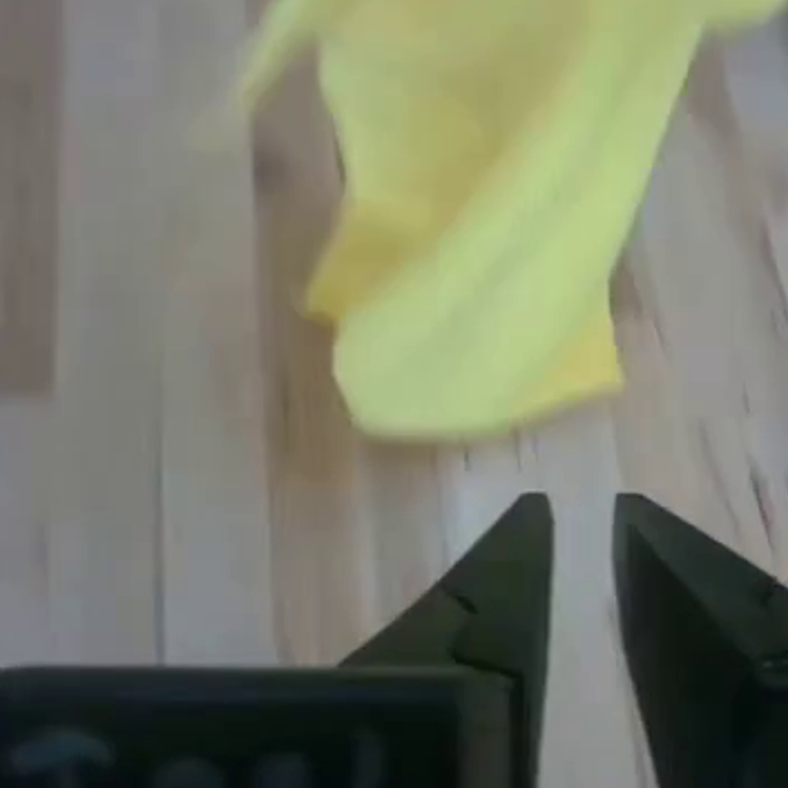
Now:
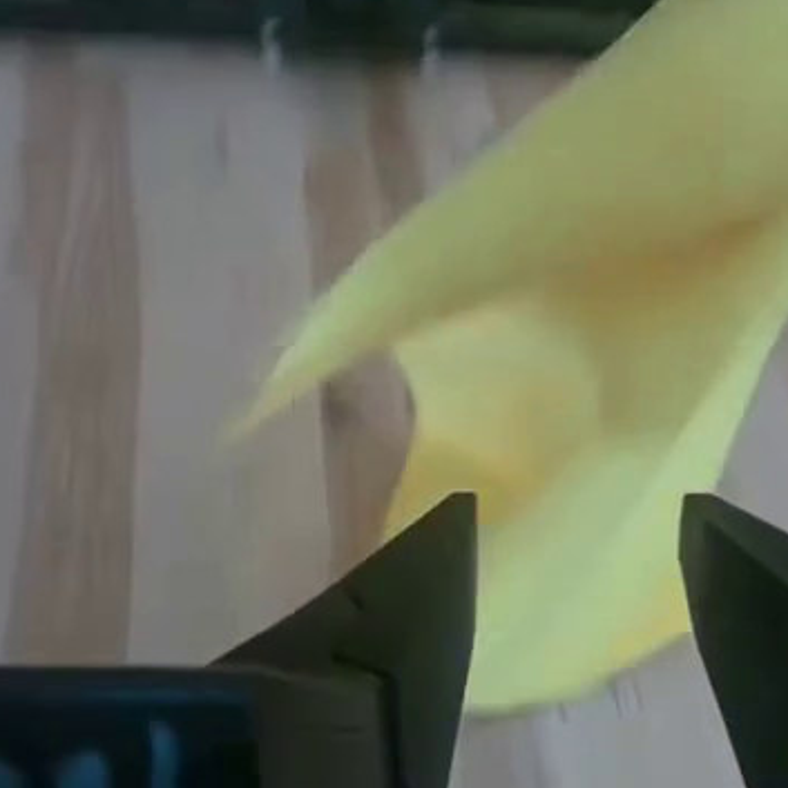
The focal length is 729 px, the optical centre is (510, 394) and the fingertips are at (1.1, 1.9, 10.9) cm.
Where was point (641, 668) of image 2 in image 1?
[542, 428]
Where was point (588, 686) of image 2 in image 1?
[491, 437]
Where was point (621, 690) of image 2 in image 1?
[522, 442]
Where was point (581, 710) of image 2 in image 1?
[482, 459]
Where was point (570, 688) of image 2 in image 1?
[474, 436]
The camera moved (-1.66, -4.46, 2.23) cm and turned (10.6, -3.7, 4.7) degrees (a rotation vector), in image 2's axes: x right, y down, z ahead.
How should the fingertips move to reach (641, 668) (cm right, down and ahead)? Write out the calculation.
In image 1: (542, 428)
Lens distortion: small
With the camera's turn undone = (542, 428) rotated by (-10.6, 3.7, -4.7) degrees = (599, 562)
Parallax in y = 562 - 668 = -106 px
Pixels from centre = 562 - 394 = 168 px
Depth = (focal length * move down - pixels from centre * move ahead) / parallax = (729 * (-4.46) - 168 * 2.23) / (-106) = (-3251.34 - 374.64) / (-106) = -3625.98 / (-106) = 34.2 cm
Right of the camera = (x - centre x) * depth / focal length = (641 - 510) * 34.2 / 729 = 6.1 cm
Down from the camera = (y - centre y) * depth / focal length = (668 - 394) * 34.2 / 729 = 12.9 cm
Offset = (right, down, depth) - fingertips = (6.1, 12.9, 34.2) - (1.1, 1.9, 10.9) = (5.0, 11.0, 23.3) cm
Is that point where the fingertips would close? no
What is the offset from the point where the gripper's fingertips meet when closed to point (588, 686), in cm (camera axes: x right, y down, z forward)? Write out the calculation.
In image 1: (491, 437)
Lens distortion: small
With the camera's turn undone = (491, 437) rotated by (-10.6, 3.7, -4.7) degrees = (548, 575)
Parallax in y = 575 - 686 = -111 px
Pixels from centre = 575 - 394 = 181 px
Depth = (focal length * move down - pixels from centre * move ahead) / parallax = (729 * (-4.46) - 181 * 2.23) / (-111) = (-3251.34 - 403.63) / (-111) = -3654.97 / (-111) = 32.9 cm
Right of the camera = (x - centre x) * depth / focal length = (588 - 510) * 32.9 / 729 = 3.5 cm
Down from the camera = (y - centre y) * depth / focal length = (686 - 394) * 32.9 / 729 = 13.2 cm
Offset = (right, down, depth) - fingertips = (3.5, 13.2, 32.9) - (1.1, 1.9, 10.9) = (2.4, 11.3, 22.0) cm
Is that point where the fingertips would close? no
